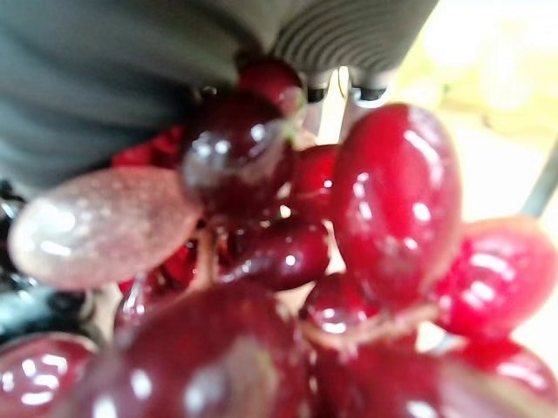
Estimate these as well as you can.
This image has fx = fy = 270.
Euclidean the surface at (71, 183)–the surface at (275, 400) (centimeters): 6.3
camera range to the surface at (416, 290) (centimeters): 6.8
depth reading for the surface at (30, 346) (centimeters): 7.9
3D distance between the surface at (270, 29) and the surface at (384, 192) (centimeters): 4.0
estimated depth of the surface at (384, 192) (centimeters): 6.2
